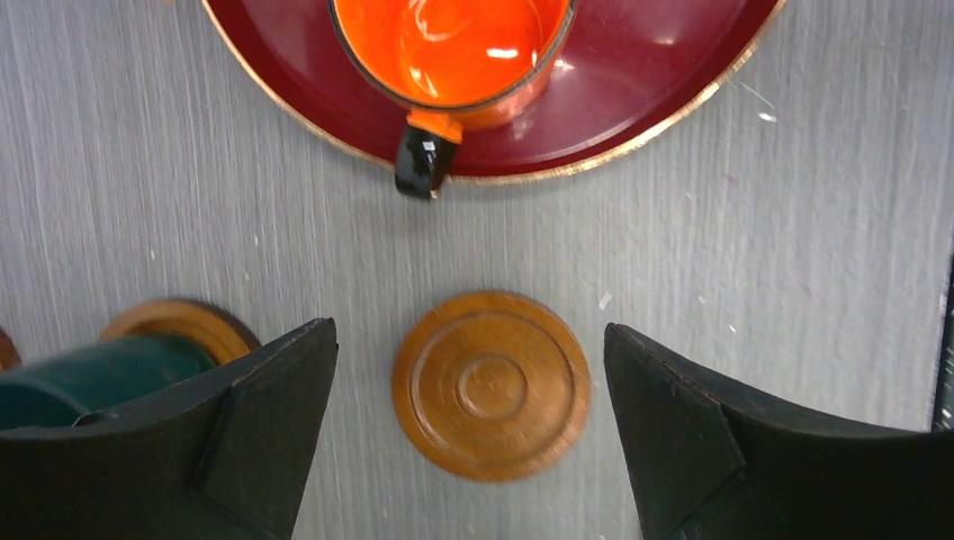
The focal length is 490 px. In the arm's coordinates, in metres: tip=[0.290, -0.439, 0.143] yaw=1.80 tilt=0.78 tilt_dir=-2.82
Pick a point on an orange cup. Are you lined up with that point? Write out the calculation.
Orange cup: pixel (455, 56)
Going straight down, the gripper lands at: (492, 285)
Offset right in the picture ≈ -0.019 m
Offset up in the picture ≈ 0.118 m
Picture right, in the arm's axes = (cos(yaw), sin(yaw)) = (cos(1.80), sin(1.80)) = (-0.227, 0.974)
Picture up, in the arm's axes = (-sin(yaw), cos(yaw)) = (-0.974, -0.227)
Move = offset right × picture right + offset up × picture up = -0.019 × (-0.227, 0.974) + 0.118 × (-0.974, -0.227) = (-0.111, -0.045) m
Goal = tip + move = (0.290, -0.439) + (-0.111, -0.045) = (0.179, -0.484) m
Distance to move = √((-0.111)² + (-0.045)²) = 0.120 m
Lined up (within 0.02 m)? 0.120 ≥ 0.02, so no
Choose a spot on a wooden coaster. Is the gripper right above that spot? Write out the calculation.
Wooden coaster: pixel (492, 370)
Going straight down, the gripper lands at: (492, 285)
Offset right in the picture ≈ 0.000 m
Offset up in the picture ≈ -0.047 m
Picture right, in the arm's axes = (cos(yaw), sin(yaw)) = (cos(1.80), sin(1.80)) = (-0.227, 0.974)
Picture up, in the arm's axes = (-sin(yaw), cos(yaw)) = (-0.974, -0.227)
Move = offset right × picture right + offset up × picture up = 0.000 × (-0.227, 0.974) + (-0.047) × (-0.974, -0.227) = (0.046, 0.011) m
Goal = tip + move = (0.290, -0.439) + (0.046, 0.011) = (0.336, -0.428) m
Distance to move = √(0.046² + 0.011²) = 0.047 m
Lined up (within 0.02 m)? 0.047 ≥ 0.02, so no
